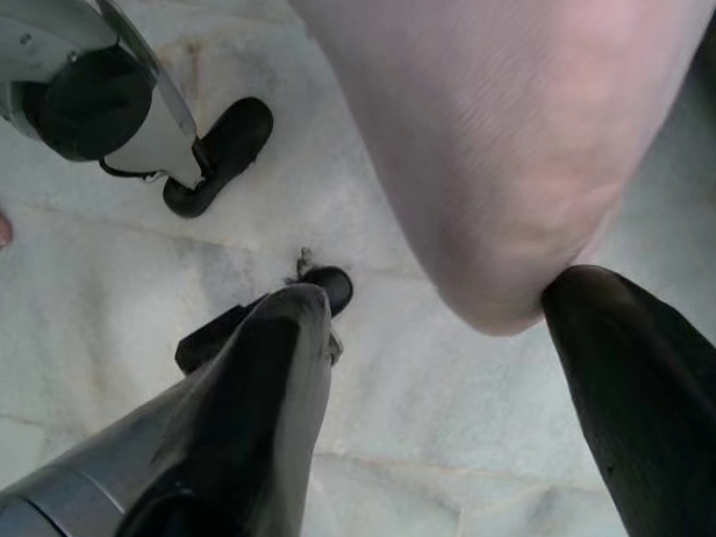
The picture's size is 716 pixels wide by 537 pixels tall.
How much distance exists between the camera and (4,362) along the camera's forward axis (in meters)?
0.69

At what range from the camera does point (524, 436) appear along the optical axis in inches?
24.92

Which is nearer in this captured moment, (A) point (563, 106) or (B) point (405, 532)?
(A) point (563, 106)

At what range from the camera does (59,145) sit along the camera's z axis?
301 mm

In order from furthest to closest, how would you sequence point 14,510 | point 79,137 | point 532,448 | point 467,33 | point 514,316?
point 532,448, point 79,137, point 14,510, point 514,316, point 467,33

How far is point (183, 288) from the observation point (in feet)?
2.16

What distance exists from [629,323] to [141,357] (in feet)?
2.32

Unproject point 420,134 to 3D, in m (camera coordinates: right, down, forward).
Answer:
(0.010, -0.021, 0.074)

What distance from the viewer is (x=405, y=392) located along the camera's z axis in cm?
64.1

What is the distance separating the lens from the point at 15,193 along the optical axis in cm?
67.0

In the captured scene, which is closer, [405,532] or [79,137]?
[79,137]

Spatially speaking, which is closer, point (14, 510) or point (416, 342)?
point (14, 510)

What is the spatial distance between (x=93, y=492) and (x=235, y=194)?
1.603 ft

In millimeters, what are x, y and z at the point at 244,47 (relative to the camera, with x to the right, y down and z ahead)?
(-152, -297, 623)

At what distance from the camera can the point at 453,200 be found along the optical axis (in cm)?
7.8

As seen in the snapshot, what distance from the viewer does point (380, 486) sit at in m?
0.65

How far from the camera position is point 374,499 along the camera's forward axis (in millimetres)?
650

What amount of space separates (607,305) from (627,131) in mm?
28

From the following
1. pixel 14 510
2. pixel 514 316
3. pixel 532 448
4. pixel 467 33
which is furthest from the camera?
pixel 532 448

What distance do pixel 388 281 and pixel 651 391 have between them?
570 mm

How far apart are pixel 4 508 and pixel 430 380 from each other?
0.51m

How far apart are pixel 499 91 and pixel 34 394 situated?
32.69 inches

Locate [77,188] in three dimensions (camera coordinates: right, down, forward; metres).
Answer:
(-0.397, -0.113, 0.662)
